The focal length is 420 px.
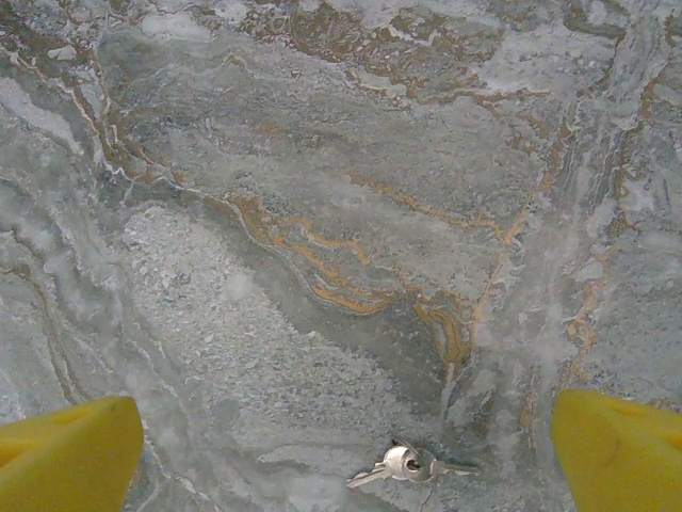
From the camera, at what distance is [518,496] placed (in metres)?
0.159

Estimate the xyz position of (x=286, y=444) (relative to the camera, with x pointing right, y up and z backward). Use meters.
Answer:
(-0.024, -0.079, -0.174)

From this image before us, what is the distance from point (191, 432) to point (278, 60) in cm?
17.5

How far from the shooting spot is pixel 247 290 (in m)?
0.185

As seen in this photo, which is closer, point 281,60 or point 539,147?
point 539,147

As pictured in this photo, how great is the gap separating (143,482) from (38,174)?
0.158 meters

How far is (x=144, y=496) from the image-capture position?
0.180m

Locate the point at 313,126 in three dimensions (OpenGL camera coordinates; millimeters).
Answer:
(-13, 60, -190)

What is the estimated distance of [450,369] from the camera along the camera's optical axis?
16.8 cm

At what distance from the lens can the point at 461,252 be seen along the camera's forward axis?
0.570 ft

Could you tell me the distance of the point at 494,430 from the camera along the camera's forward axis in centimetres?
16.3

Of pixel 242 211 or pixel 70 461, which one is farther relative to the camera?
pixel 242 211

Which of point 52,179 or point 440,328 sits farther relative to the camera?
point 52,179

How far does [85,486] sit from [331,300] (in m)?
0.115

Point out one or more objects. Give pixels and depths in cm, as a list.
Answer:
- key (407, 465): 16.6 cm

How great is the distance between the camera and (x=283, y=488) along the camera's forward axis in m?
0.172

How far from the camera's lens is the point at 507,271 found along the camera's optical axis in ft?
0.557

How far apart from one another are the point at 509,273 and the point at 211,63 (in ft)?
0.558
